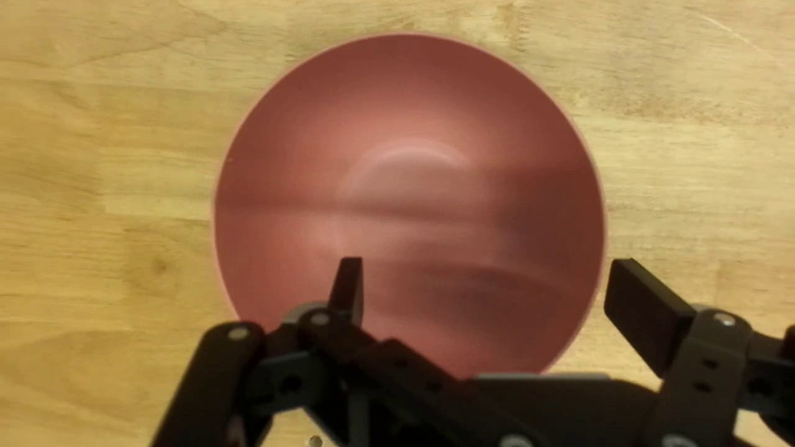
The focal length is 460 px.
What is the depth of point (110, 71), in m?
0.27
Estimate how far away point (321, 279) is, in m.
0.26
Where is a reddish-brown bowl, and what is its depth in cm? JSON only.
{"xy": [407, 163], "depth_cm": 26.3}
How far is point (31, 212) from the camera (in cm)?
28.4
